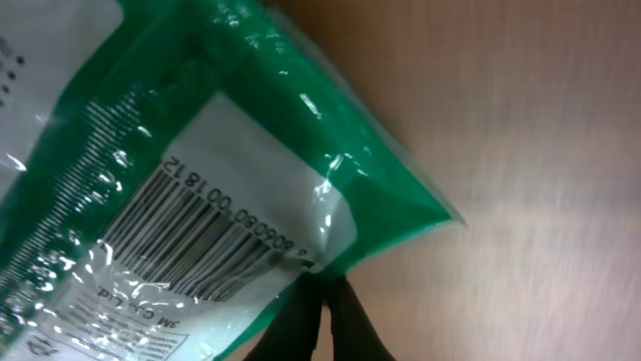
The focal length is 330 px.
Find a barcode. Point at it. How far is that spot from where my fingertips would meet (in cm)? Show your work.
Where the fingertips would meet: pixel (316, 298), depth ≈ 9.5 cm
Barcode: pixel (176, 240), depth ≈ 8.4 cm
Ahead = object depth - fingertip depth = 8.4 - 9.5 = -1.1 cm
Right of the fingertips ≈ -3.6 cm
Down from the fingertips ≈ -1.9 cm
Distance = √(ahead² + right² + down²) = √((-1.1)² + (-3.6)² + (-1.9)²) = 4.2 cm
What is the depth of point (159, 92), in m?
0.073
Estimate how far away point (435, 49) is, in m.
0.069
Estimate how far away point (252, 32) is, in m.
0.069
